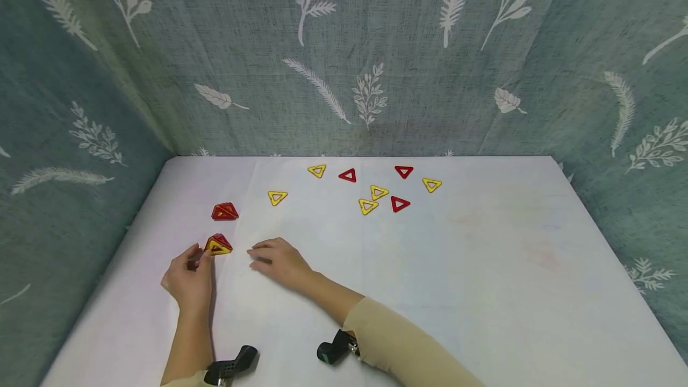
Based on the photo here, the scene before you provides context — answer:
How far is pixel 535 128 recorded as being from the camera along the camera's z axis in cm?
62.2

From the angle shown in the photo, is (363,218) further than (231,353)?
Yes

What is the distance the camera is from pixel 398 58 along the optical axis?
1.618 feet

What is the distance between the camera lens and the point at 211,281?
46.4 centimetres

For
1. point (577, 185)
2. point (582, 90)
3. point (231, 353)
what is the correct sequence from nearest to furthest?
point (231, 353) < point (582, 90) < point (577, 185)

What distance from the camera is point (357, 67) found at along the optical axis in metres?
0.503

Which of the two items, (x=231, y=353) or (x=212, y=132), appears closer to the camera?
(x=231, y=353)

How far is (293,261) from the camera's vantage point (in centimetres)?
46.1

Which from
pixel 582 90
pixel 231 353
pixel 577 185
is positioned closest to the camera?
pixel 231 353

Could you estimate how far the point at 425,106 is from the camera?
57.1 cm

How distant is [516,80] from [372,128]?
310 millimetres

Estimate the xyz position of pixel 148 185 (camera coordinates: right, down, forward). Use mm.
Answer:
(-477, -21, 610)

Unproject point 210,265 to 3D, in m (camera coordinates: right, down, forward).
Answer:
(-0.264, 0.147, 0.483)

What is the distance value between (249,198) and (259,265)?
0.189 m

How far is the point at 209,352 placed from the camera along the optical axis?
403 mm

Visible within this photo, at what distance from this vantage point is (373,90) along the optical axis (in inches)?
21.17

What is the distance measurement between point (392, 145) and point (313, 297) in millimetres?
423

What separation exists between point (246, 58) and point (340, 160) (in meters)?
0.309

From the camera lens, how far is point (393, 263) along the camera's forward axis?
0.496 meters

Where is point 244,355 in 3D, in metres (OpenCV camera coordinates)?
(-0.162, 0.269, 0.391)

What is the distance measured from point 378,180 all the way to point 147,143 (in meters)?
0.543

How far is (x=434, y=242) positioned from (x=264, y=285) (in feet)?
1.100

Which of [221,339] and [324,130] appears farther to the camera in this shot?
[324,130]
